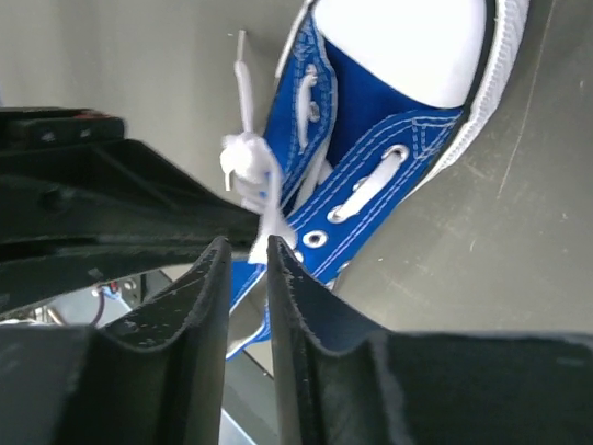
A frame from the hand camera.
Relative to the jaws, the side-to-side position of the small blue canvas sneaker is 5.3 cm right.
From the viewpoint of this photo, the small blue canvas sneaker is 14.9 cm away.
